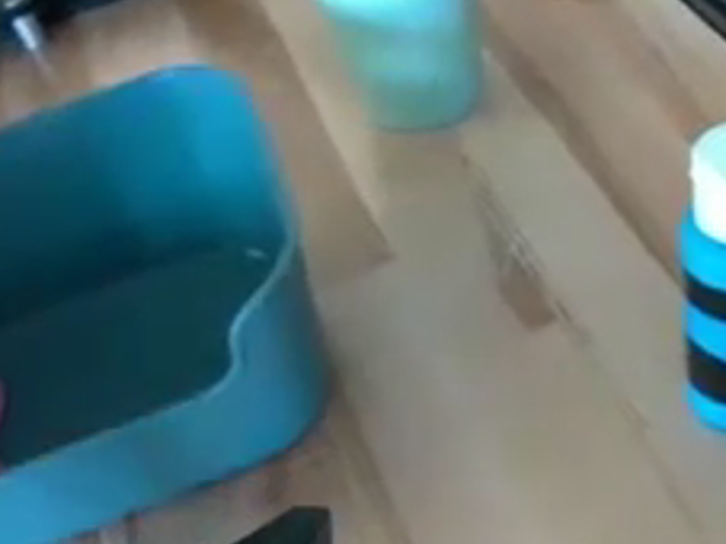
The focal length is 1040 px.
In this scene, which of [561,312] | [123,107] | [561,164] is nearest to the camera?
[561,312]

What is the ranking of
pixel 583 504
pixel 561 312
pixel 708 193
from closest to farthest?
pixel 708 193 < pixel 583 504 < pixel 561 312

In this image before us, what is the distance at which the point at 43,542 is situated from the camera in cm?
34.7

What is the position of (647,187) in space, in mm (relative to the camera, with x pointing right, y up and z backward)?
(115, 34, -413)

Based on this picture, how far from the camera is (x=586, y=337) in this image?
1.193 feet

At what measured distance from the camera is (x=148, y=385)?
398 mm

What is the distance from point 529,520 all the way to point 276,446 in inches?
3.51

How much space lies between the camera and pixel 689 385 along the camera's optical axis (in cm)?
32.2

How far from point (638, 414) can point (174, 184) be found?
0.20 metres

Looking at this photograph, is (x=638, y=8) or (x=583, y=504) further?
(x=638, y=8)

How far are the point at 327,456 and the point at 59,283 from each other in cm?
14.7

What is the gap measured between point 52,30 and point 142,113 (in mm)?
265

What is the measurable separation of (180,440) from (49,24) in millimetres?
393

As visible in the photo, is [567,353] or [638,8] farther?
[638,8]

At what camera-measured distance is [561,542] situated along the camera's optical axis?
30.5 cm

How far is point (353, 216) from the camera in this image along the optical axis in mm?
449

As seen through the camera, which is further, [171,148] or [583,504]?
[171,148]

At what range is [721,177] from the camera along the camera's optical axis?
0.26 meters

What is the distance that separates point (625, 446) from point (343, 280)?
14.1cm

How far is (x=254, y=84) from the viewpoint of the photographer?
0.55 meters

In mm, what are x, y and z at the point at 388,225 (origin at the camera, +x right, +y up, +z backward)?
(12, 18, -438)

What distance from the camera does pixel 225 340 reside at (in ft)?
1.32

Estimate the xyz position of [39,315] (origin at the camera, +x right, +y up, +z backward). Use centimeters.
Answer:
(-12.9, -1.9, -44.1)
